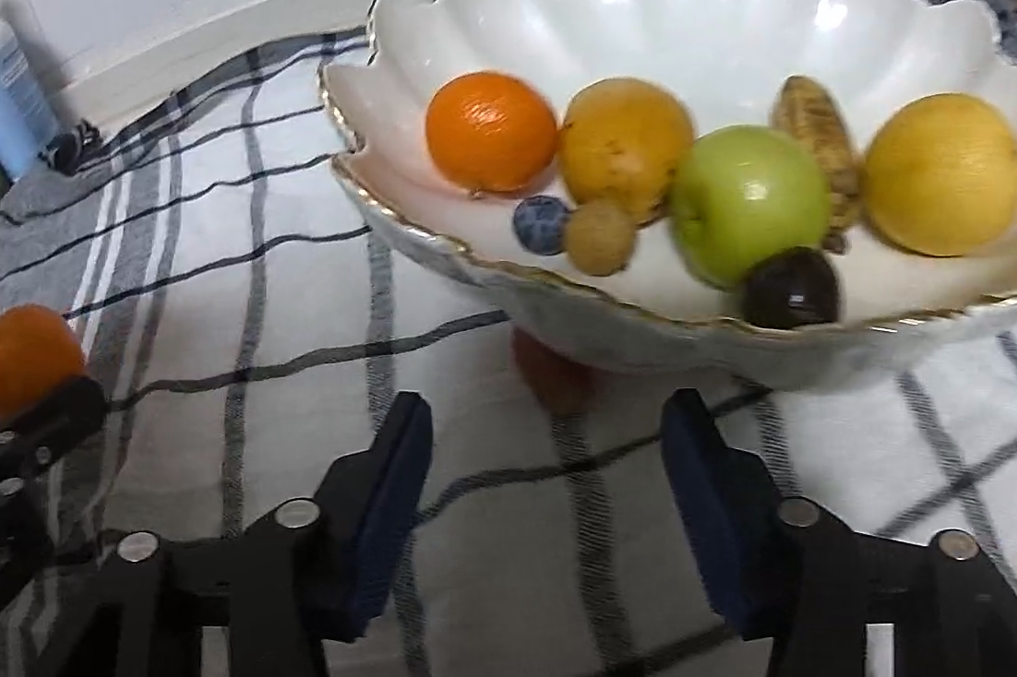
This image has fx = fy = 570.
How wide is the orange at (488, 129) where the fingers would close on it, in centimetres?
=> 4.5
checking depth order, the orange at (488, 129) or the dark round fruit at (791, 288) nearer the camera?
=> dark round fruit
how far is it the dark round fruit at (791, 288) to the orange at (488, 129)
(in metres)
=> 0.107
